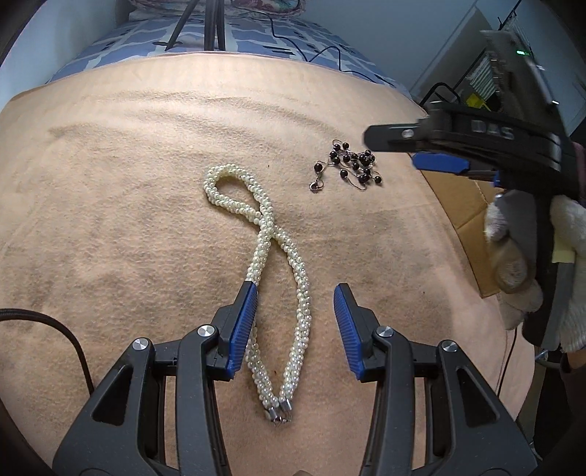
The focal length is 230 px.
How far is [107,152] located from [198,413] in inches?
7.95

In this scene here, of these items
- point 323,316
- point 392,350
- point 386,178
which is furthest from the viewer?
point 386,178

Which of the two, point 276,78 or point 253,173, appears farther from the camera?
point 276,78

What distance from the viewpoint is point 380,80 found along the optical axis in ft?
1.689

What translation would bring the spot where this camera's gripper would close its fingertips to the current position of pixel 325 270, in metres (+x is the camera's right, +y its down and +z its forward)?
(0.022, -0.007, 0.023)

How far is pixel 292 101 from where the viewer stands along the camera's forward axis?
9.75 inches

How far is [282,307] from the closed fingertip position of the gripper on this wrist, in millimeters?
14

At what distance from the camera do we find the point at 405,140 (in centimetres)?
11.3

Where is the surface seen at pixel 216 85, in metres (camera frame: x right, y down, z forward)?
(-0.094, -0.176, 0.220)

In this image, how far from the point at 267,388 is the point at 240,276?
0.069 meters

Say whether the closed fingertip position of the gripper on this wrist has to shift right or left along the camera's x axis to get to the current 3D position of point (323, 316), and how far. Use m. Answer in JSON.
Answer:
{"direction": "right", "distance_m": 0.019}

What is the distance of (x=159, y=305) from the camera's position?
0.108m

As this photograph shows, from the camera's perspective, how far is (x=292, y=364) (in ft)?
0.366

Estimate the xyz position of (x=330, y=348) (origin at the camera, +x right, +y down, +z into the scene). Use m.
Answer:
(0.023, 0.074, 0.128)

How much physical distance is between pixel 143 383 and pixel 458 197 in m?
0.321

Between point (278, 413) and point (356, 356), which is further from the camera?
point (278, 413)

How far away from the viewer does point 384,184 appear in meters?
0.226

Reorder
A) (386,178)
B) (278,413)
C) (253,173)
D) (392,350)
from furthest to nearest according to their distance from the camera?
(386,178) → (253,173) → (278,413) → (392,350)

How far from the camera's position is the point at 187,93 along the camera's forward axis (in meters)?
0.198

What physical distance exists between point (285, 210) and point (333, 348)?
103 millimetres

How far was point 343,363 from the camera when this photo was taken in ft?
0.409

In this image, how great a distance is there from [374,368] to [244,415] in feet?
0.277

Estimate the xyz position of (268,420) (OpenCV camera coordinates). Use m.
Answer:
(-0.015, 0.108, 0.095)

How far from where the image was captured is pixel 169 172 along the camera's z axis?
5.86 inches

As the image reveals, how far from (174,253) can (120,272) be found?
3.9 cm

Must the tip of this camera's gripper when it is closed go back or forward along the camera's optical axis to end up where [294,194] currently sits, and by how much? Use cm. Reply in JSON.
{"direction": "forward", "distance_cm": 4.6}

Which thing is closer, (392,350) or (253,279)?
(392,350)
